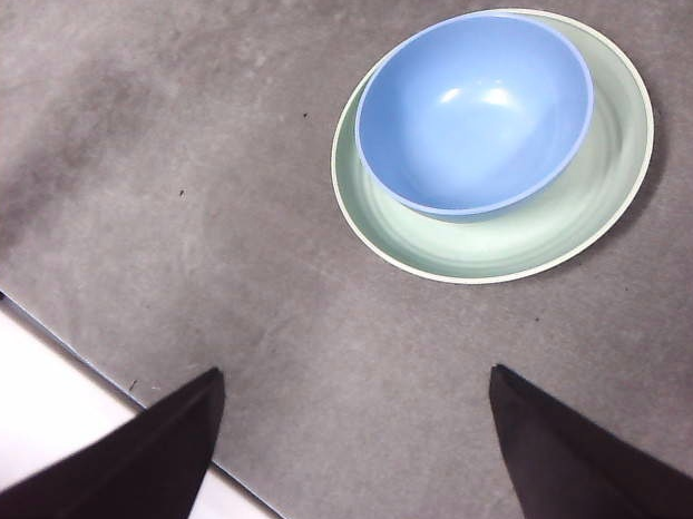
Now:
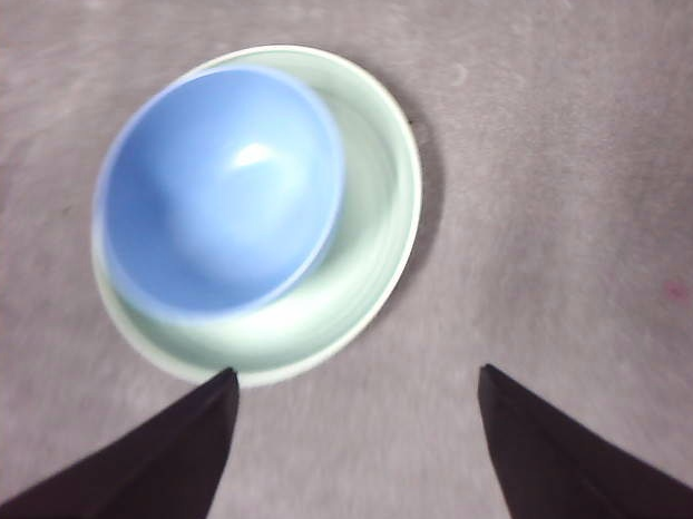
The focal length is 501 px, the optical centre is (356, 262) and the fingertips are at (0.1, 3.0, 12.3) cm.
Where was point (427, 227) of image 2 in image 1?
[638, 200]
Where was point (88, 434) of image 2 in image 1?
[281, 290]
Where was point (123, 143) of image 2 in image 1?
[384, 65]
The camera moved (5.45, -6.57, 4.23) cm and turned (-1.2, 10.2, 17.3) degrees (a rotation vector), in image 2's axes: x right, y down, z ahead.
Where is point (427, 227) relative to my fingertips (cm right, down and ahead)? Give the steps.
Same point in image 1: (638, 200)
Lens distortion: small
Corrected for the turn = (638, 200) rotated by (1.2, -10.2, -17.3) degrees = (503, 132)
Parallax in y = 132 − 227 = -95 px
Pixels from centre = 132 − 262 = -130 px
Depth = (focal length × move down − pixels from centre × move ahead) ÷ parallax = (501 × (-6.57) − (-130) × 4.23) ÷ (-95) = (-3291.57 − (-549.9)) ÷ (-95) = -2741.67 ÷ (-95) = 28.9 cm
Right of the camera = (x − centre x) × depth ÷ focal length = (427 − 356) × 28.9 ÷ 501 = 4.1 cm
Down from the camera = (y − centre y) × depth ÷ focal length = (227 − 262) × 28.9 ÷ 501 = -2.0 cm
From the fingertips = (right, down, depth) − fingertips = (4.1, -2.0, 28.9) − (0.1, 3.0, 12.3) = (4.0, -5.0, 16.6) cm
Would closing now pinch that exact spot? no
